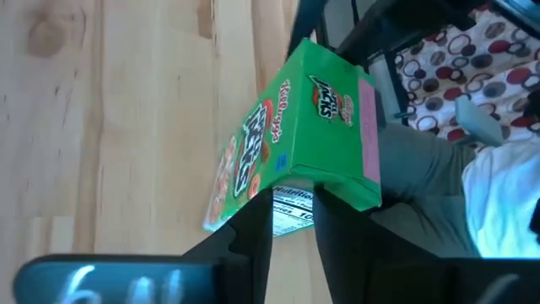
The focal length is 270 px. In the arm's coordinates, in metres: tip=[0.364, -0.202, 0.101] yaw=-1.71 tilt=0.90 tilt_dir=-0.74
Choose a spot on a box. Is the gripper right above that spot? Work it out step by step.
Box: at (302, 144)
Going straight down, the gripper lands at: (289, 203)
Error right in the picture ≈ -0.009 m, ignoring height (the point only appears right of the landing spot because of the viewpoint)
Error up in the picture ≈ 0.018 m
Picture right, in the arm's axes = (cos(yaw), sin(yaw)) = (cos(-1.71), sin(-1.71)) = (-0.139, -0.990)
Picture up, in the arm's axes = (-sin(yaw), cos(yaw)) = (0.990, -0.139)
Move = error right × picture right + error up × picture up = -0.009 × (-0.139, -0.990) + 0.018 × (0.990, -0.139) = (0.019, 0.006) m
New position = tip + move = (0.364, -0.202) + (0.019, 0.006) = (0.383, -0.196) m
Distance to move = √(0.019² + 0.006²) = 0.01992 m
Lined up (within 0.02 m)? 0.01992 < 0.02, so yes
